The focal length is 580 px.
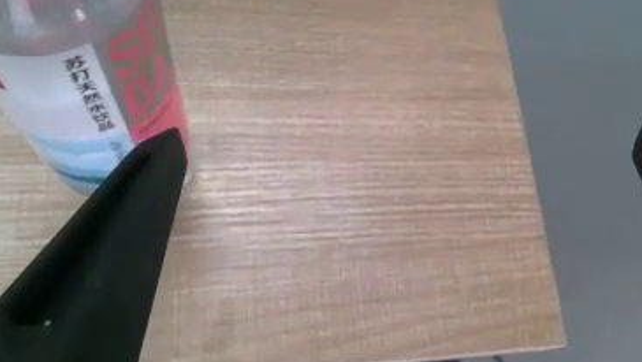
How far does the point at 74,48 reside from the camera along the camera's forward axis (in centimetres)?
14.8

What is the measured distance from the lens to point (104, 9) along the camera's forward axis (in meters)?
0.147

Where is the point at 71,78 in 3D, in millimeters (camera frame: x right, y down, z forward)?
(-67, -28, 158)

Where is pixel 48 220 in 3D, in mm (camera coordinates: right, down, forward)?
(-127, 18, 277)

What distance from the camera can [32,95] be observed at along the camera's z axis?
6.42 inches

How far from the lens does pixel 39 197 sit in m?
0.281

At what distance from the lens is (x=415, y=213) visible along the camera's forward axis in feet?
0.998

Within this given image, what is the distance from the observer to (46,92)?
161 mm

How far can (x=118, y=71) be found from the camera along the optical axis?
167 mm

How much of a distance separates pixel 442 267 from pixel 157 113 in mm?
166

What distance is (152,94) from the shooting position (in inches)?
7.64

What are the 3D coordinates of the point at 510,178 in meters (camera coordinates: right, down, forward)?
(0.108, -0.002, 0.320)

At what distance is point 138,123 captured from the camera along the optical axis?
200 mm
